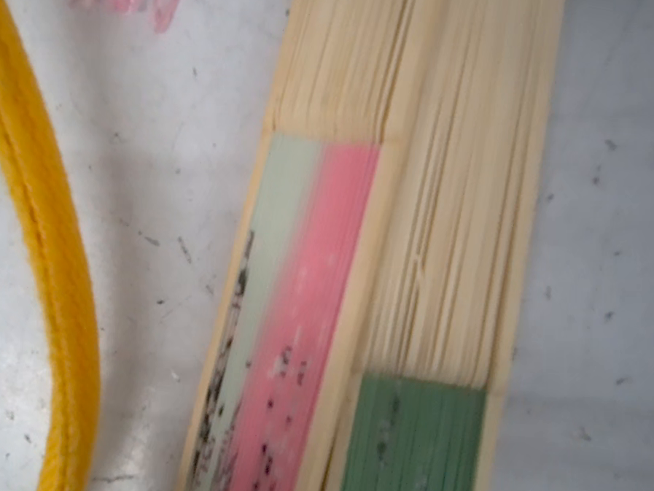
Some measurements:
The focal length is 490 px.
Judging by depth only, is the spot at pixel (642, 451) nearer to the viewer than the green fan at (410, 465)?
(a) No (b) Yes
a
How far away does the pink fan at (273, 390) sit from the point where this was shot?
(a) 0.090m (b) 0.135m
a
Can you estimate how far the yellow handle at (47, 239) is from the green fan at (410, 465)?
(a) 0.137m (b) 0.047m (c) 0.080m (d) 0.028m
c
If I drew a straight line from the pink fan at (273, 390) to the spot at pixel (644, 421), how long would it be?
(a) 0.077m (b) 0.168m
a
